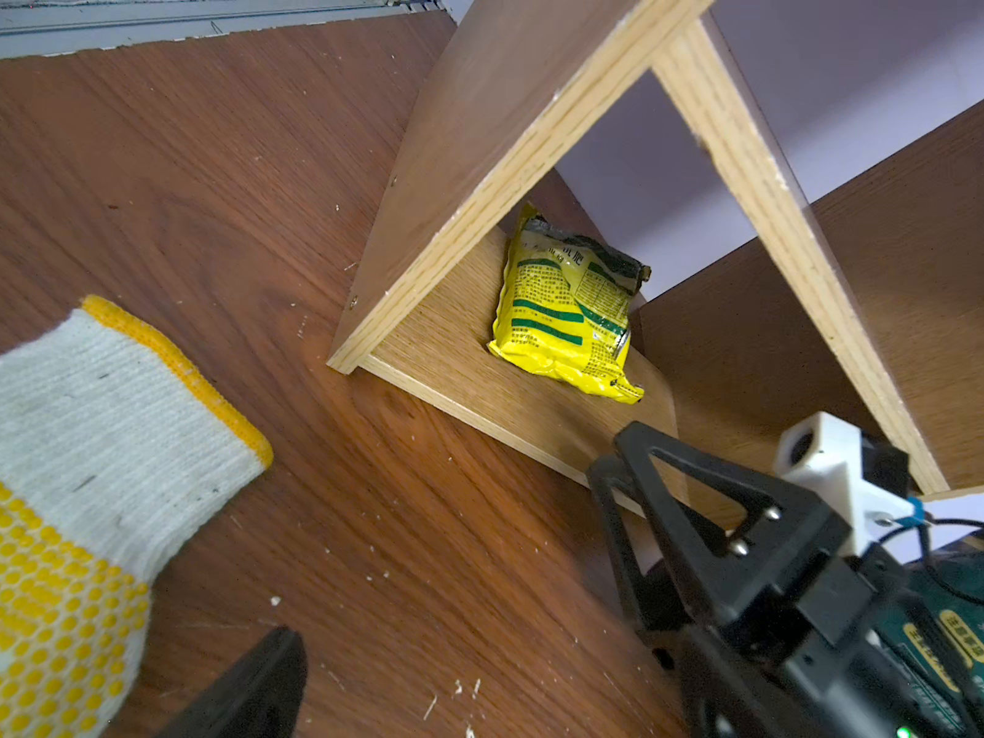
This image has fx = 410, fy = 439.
Q: how far are the fingertips from the yellow-dotted work glove at pixel column 23, row 486? Roughly is fine. Answer: 133 mm in a straight line.
How much more must the gripper move forward for its fingers to be level with the yellow fertilizer bag at pixel column 568, row 307? Roughly is fine. Answer: Around 197 mm to go.
lateral/vertical alignment correction for the yellow fertilizer bag at pixel column 568, row 307
Roughly is fine. Answer: 55 mm right and 11 mm up.
